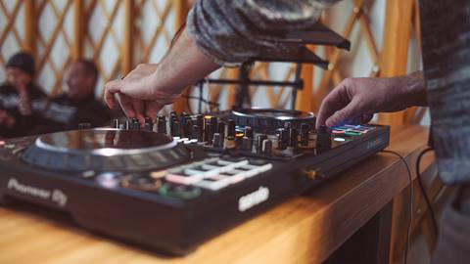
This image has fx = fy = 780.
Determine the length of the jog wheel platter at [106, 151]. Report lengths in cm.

16.9

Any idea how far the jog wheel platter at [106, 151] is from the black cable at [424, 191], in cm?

50.9

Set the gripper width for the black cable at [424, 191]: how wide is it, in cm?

0.5

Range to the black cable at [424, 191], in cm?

110.9

